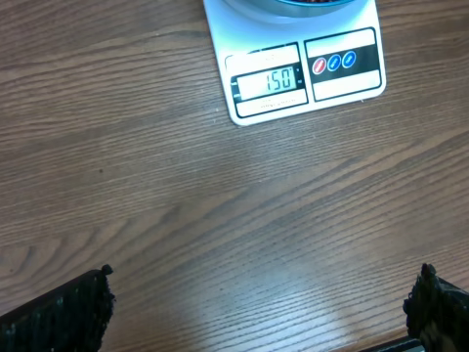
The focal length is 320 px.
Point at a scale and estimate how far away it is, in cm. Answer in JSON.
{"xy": [301, 65], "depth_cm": 29.1}
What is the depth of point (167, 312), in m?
0.319
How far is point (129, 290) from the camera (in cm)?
31.3
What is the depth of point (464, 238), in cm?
34.2
